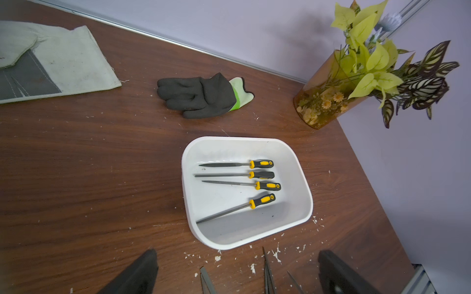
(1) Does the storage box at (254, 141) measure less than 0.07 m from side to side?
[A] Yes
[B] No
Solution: B
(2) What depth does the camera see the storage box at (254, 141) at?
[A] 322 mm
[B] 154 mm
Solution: A
